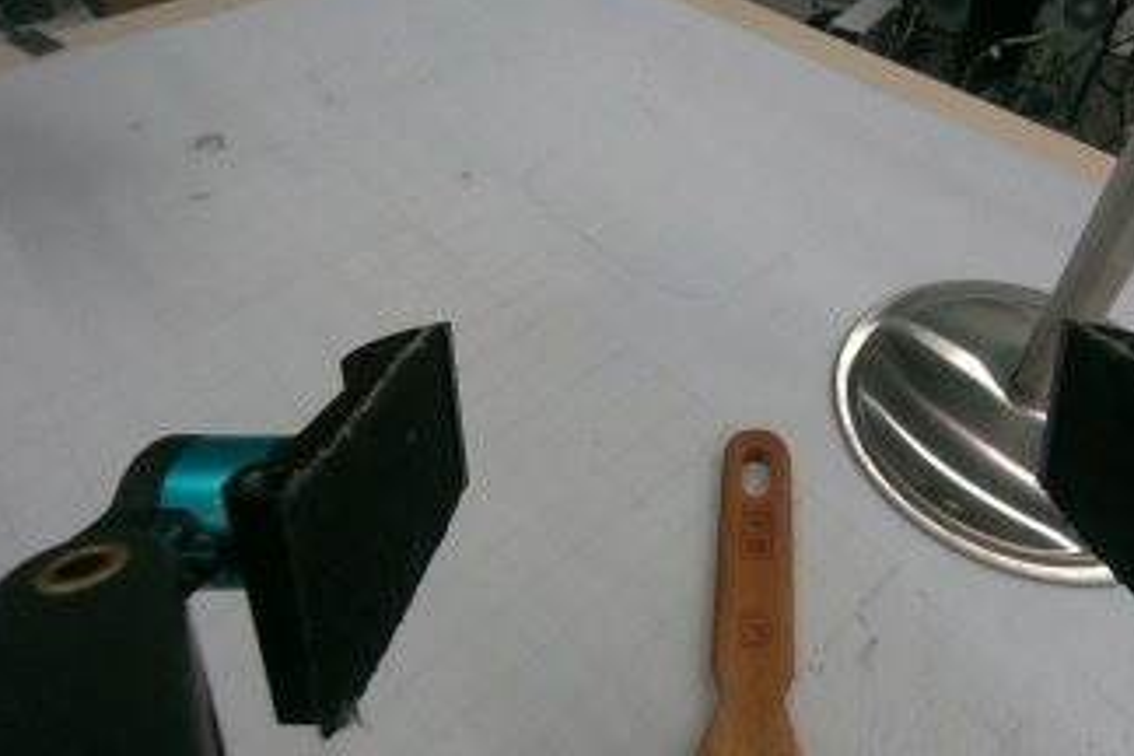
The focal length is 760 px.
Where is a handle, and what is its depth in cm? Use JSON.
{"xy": [757, 638], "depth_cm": 22.6}
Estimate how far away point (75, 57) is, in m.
0.50
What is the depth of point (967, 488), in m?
0.27
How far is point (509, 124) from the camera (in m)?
0.45
